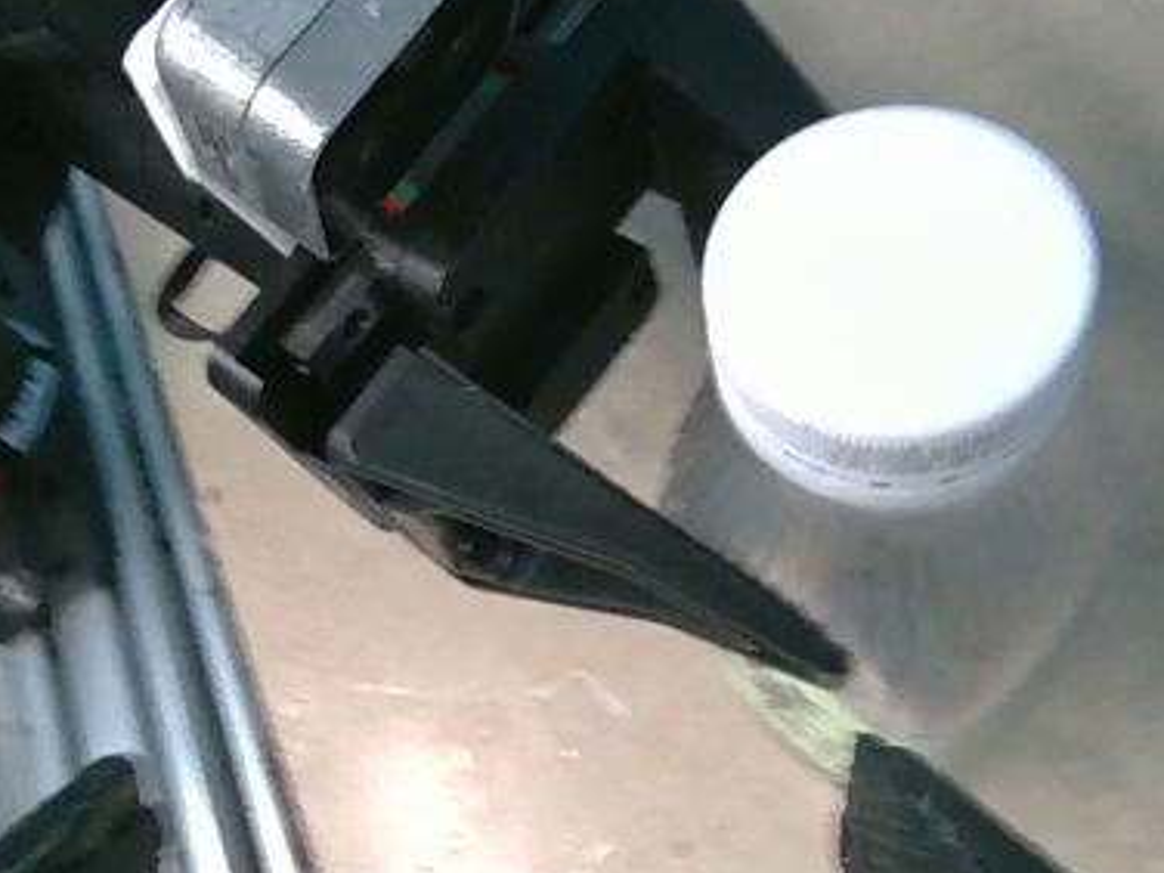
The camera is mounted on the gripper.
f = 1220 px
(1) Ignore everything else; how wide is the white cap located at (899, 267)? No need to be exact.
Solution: 38 mm
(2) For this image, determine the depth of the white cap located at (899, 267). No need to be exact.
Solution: 124 mm
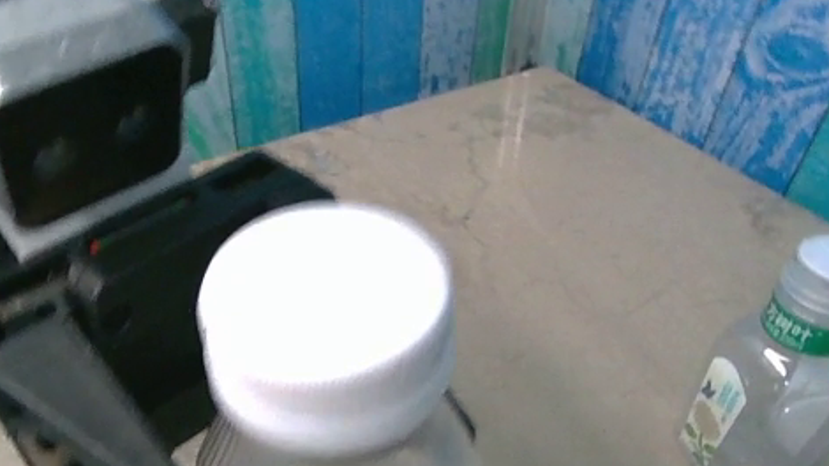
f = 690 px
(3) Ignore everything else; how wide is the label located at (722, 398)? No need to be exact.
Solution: 26 mm
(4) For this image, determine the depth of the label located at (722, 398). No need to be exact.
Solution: 375 mm
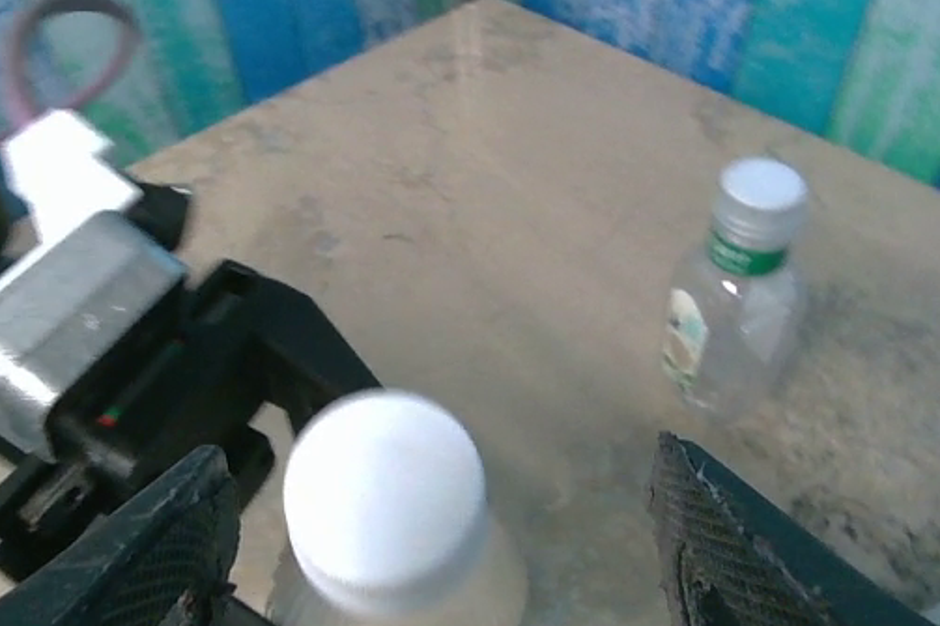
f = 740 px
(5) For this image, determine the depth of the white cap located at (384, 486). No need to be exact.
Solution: 138 mm
